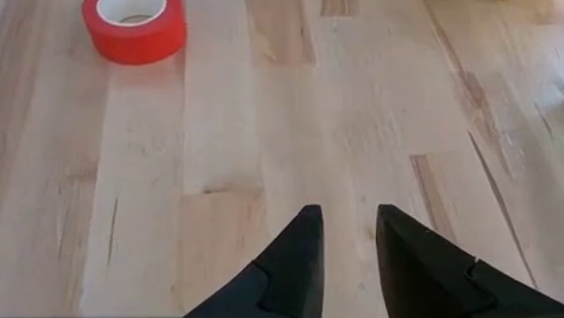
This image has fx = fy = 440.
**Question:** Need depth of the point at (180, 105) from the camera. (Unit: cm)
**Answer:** about 27.4 cm

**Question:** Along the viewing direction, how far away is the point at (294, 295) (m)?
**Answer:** about 0.064 m

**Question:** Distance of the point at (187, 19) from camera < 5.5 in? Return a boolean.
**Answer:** false

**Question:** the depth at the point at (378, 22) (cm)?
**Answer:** about 32.2 cm

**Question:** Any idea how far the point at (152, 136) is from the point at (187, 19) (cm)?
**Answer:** about 10.3 cm

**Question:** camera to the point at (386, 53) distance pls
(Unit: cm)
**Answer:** about 30.4 cm

